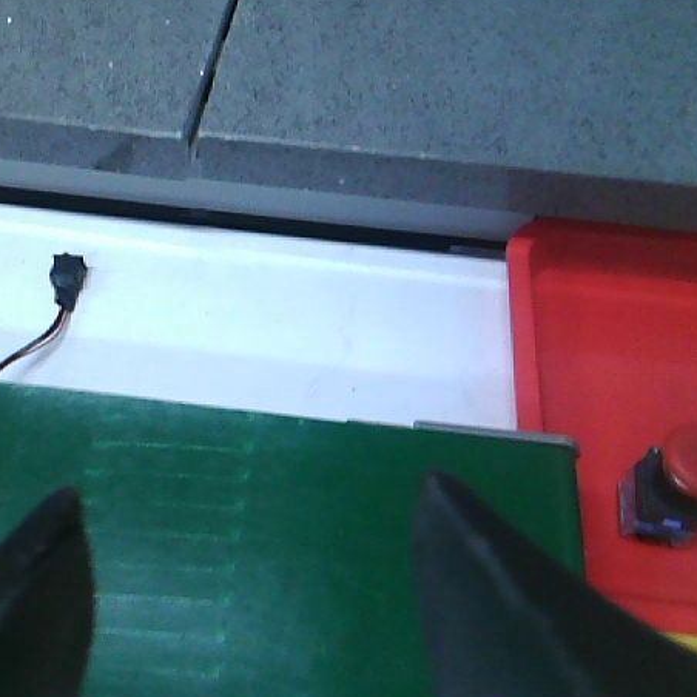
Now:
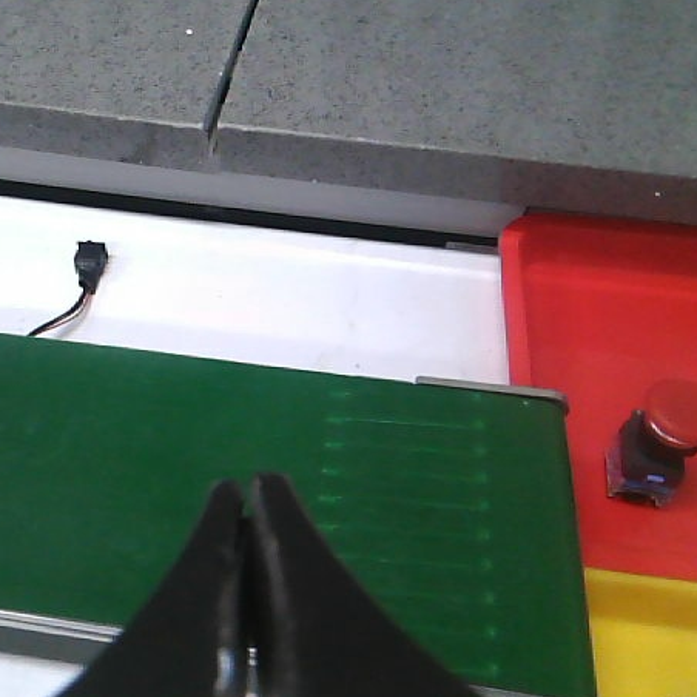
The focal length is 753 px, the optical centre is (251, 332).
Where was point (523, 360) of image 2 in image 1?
[531, 383]
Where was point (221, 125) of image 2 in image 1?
[202, 134]
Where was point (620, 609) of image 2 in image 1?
hidden
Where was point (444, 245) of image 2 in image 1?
[448, 250]
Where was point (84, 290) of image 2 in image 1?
[61, 308]
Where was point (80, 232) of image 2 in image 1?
[57, 241]
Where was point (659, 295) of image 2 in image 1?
[678, 306]
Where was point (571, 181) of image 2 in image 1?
[586, 190]
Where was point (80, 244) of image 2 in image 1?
[56, 257]
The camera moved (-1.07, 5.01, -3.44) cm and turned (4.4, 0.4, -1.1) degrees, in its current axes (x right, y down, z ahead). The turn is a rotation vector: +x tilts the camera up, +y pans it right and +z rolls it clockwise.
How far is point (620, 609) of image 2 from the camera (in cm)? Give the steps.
Match in image 1: hidden, so can't triangulate
Depth by eye: about 37.5 cm
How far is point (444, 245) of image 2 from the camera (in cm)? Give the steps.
Match in image 1: (448, 250)
Lens distortion: small
Corrected for the turn = (448, 250) rotated by (-4.4, -0.4, 1.1) degrees = (442, 312)
Parallax in y = 312 - 245 = 67 px
Pixels from centre = 312 - 332 = -20 px
Depth = (focal length * move down - pixels from centre * move ahead) / parallax = (753 * 5.01 - (-20) * (-3.44)) / 67 = (3772.53 - 68.8) / 67 = 3703.73 / 67 = 55.3 cm
